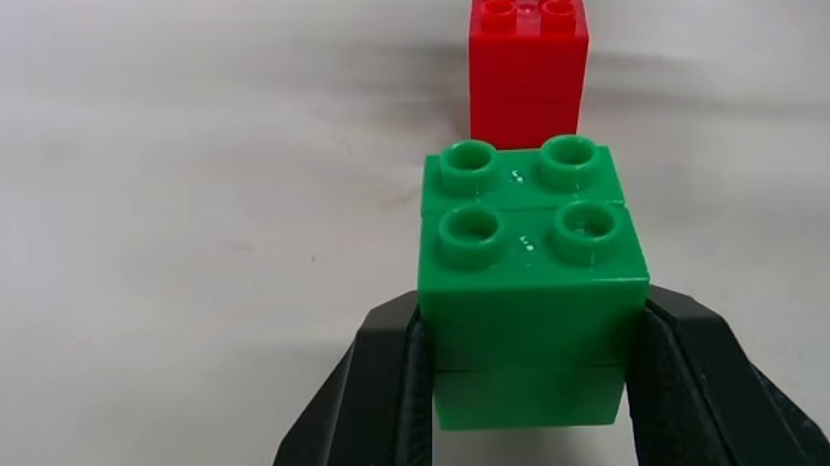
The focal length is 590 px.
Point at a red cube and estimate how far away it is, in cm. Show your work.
Pixel: (527, 55)
Edge pixels: (468, 62), (587, 62)
Span in pixels = 587 - 468 = 119 px
True span ~ 3.2 cm
Depth = focal length * true span / span in pixels = 590 * 3.2 / 119 = 15.9 cm
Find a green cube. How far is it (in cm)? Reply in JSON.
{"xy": [530, 275], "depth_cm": 8.1}
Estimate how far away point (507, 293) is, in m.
0.08
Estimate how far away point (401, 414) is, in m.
0.06
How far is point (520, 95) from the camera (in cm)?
16.4
